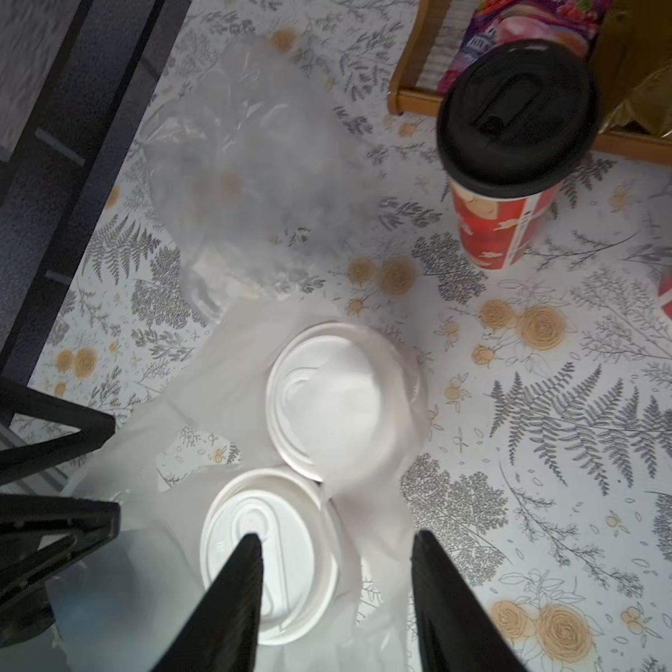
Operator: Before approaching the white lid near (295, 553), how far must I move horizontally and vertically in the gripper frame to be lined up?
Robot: left: 0.021 metres and down: 0.101 metres
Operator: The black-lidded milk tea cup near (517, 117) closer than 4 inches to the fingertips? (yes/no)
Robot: no
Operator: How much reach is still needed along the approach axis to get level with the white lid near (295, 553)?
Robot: 0.072 metres
